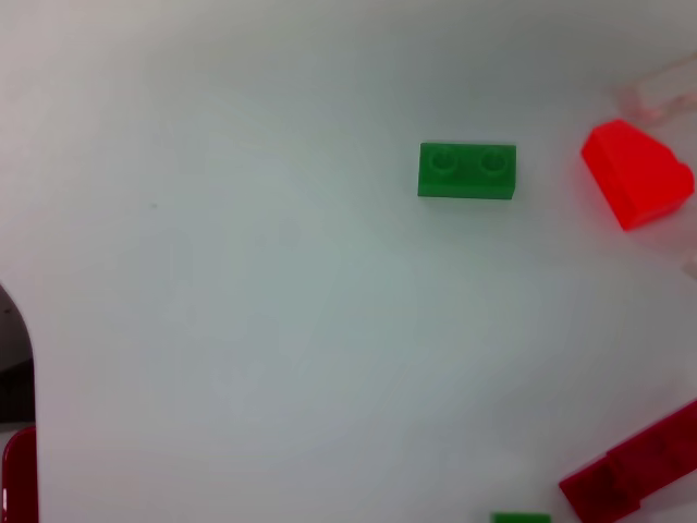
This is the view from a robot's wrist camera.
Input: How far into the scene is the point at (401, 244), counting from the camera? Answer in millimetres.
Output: 220mm from the camera.
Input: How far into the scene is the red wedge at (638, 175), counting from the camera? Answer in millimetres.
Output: 206mm from the camera.
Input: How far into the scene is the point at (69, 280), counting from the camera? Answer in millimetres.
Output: 226mm from the camera.
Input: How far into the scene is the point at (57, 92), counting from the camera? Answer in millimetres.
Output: 249mm from the camera.
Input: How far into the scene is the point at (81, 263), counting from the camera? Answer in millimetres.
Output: 227mm from the camera.
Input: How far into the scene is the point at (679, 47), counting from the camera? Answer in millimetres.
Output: 235mm from the camera.
